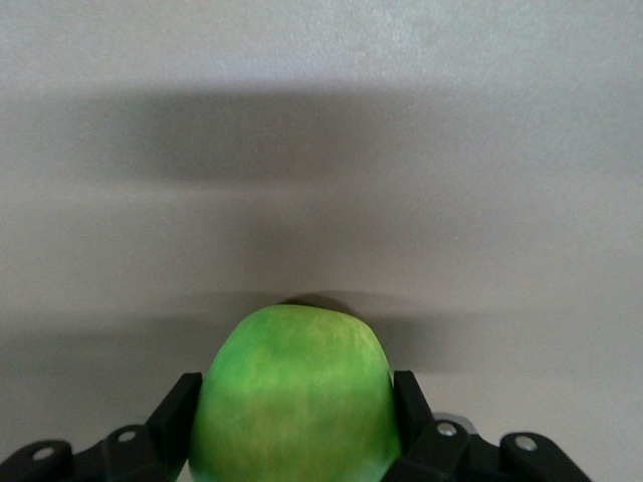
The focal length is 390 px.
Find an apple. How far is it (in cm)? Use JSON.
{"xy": [295, 407], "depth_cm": 11.9}
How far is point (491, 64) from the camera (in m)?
0.125
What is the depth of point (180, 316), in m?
0.169
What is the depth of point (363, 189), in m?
0.144
